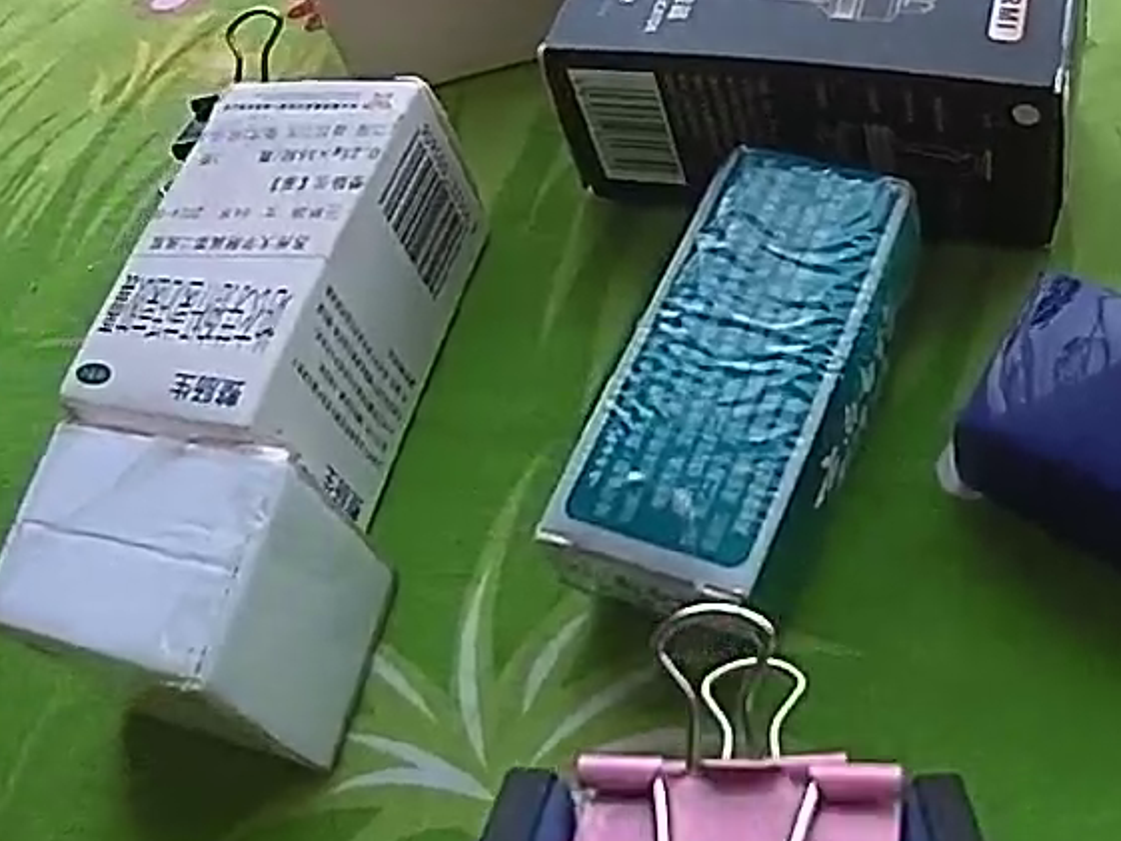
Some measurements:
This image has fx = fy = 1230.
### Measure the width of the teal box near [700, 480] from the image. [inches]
1.4 in.

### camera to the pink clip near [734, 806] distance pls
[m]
0.113 m.

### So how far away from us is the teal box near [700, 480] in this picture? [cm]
16.0 cm.

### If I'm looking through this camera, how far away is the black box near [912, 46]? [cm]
17.3 cm.

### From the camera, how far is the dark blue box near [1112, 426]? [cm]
15.9 cm.

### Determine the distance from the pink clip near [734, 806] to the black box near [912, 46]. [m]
0.116 m.

